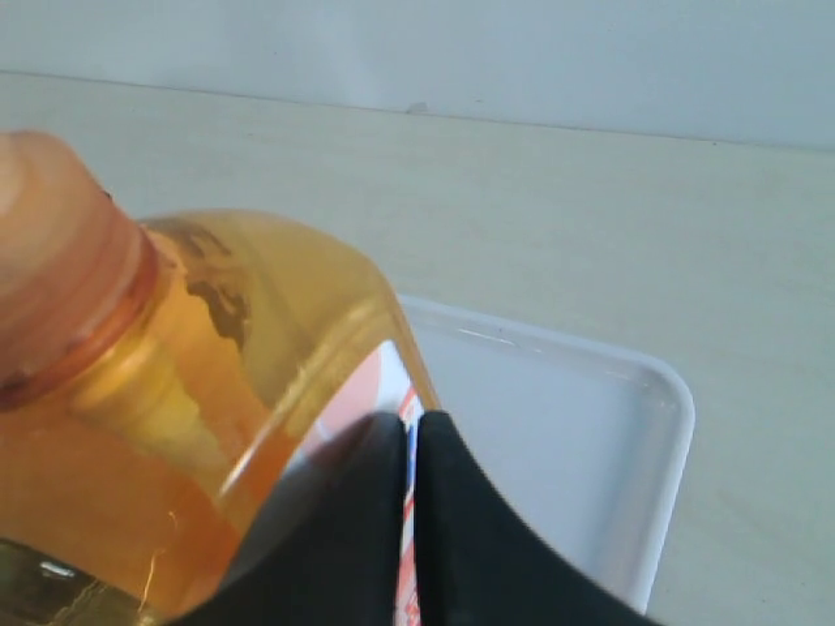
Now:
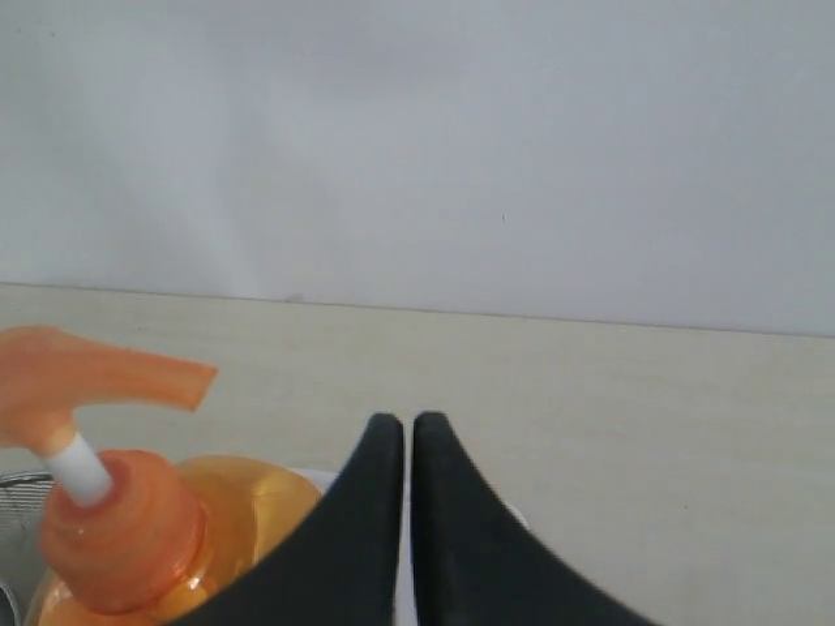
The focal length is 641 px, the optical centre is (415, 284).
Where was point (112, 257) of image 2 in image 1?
[221, 52]
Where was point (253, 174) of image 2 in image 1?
out of view
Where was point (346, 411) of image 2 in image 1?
[463, 238]
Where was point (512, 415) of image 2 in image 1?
[679, 259]
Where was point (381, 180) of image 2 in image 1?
out of view
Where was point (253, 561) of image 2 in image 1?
[241, 351]
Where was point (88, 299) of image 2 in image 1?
[200, 104]
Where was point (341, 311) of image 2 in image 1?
[469, 125]
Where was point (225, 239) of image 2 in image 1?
[337, 26]
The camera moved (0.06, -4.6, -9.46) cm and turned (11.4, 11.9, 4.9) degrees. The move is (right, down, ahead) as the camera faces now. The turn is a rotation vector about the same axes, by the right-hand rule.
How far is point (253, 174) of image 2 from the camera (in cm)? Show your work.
In image 1: out of view, so can't triangulate
Estimated depth ≈ 52.3 cm
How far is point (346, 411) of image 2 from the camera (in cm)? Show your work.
In image 1: (463, 238)
Lens distortion: small
Corrected for the turn = (463, 238) rotated by (-11.4, -11.9, -4.9) degrees = (330, 368)
Shift in y = 368 - 411 = -43 px
Pixels from centre = 368 - 284 = 84 px
Depth = (focal length * move down - pixels from centre * move ahead) / shift = (641 * (-4.6) - 84 * (-9.46)) / (-43) = (-2948.6 - (-794.64)) / (-43) = -2153.96 / (-43) = 50.1 cm
